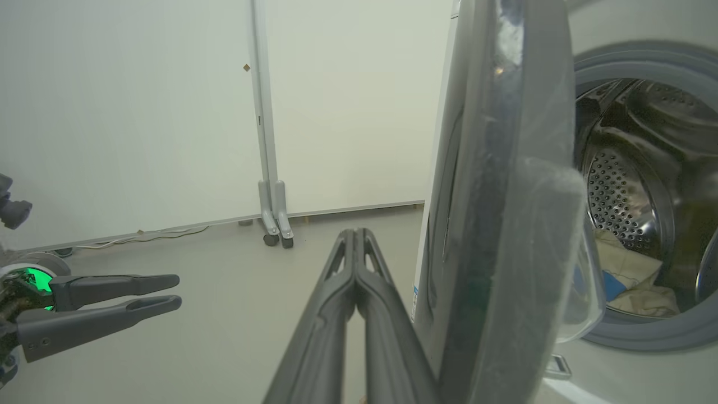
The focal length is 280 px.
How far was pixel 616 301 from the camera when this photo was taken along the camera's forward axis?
378 millimetres

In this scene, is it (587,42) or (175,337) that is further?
(175,337)

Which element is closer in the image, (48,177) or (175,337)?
(175,337)

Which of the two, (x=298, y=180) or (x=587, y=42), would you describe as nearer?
(x=587, y=42)

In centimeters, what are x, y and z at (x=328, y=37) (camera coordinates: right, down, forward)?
(-10.5, -60.8, 102.8)

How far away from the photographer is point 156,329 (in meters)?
0.703

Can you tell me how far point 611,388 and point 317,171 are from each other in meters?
1.103

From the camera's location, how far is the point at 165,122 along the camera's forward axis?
1.007m

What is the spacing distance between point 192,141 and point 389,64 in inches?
32.74

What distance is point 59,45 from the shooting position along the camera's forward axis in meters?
0.813

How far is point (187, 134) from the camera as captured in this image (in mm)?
1047

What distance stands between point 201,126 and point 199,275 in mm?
555

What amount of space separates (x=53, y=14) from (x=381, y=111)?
1.120m

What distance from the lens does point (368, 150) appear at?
1.253 meters

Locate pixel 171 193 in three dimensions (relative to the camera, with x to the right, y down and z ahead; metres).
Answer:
(-0.750, -0.028, 1.111)

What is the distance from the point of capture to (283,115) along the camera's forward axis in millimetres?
1103

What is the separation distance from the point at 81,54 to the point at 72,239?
2.254 ft

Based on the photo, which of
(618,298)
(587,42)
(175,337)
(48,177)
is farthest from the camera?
(48,177)

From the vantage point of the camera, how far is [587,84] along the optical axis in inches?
11.49

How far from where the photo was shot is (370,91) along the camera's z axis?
114.6 cm

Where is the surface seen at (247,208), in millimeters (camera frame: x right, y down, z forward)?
(-490, 37, 1243)

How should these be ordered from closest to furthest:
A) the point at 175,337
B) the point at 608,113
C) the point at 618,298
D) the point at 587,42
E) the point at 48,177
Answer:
the point at 587,42 < the point at 618,298 < the point at 608,113 < the point at 175,337 < the point at 48,177

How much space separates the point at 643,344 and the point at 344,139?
3.548ft
